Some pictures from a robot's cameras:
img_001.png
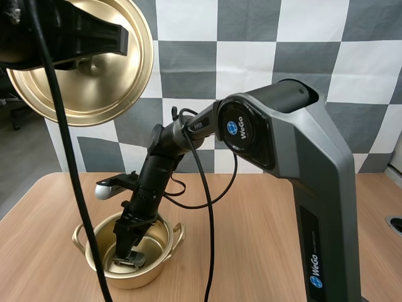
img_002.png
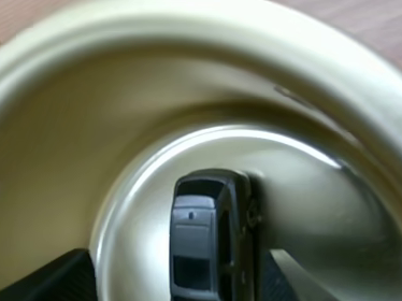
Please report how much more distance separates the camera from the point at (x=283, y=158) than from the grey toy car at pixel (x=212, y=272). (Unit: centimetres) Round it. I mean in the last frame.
2 cm
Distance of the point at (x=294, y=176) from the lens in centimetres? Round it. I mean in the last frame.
14 cm
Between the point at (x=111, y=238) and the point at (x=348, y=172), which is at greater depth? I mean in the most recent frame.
the point at (x=111, y=238)
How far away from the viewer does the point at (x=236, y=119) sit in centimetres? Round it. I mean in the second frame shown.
14 cm
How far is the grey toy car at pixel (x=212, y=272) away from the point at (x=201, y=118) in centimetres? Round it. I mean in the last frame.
5 cm
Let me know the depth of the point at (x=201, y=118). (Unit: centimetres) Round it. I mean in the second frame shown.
15 cm
